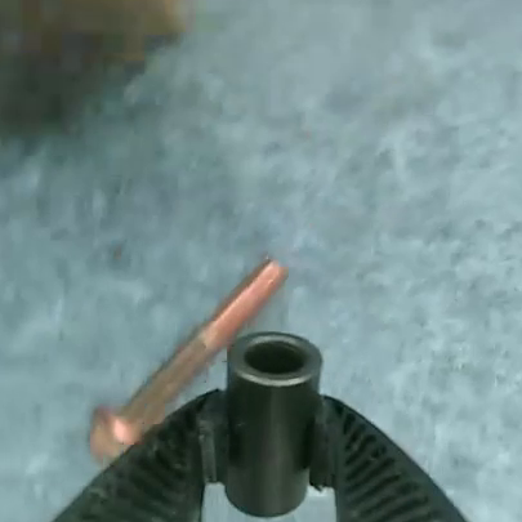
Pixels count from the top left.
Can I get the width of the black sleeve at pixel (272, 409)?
Somewhere near 1.7 centimeters.
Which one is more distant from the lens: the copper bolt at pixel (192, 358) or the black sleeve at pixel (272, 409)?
That would be the copper bolt.
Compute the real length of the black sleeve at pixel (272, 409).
3.7 centimeters, roughly.
